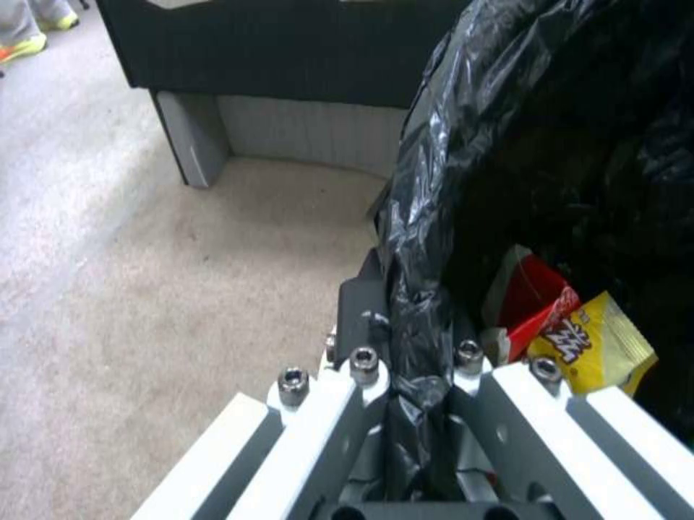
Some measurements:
the black liner near (416, 318) or the red-white packet near (532, 303) farther away - The red-white packet.
the yellow wrapper near (588, 347) depth value - 20.3 cm.
camera range to the point at (604, 85) - 15.3 cm.
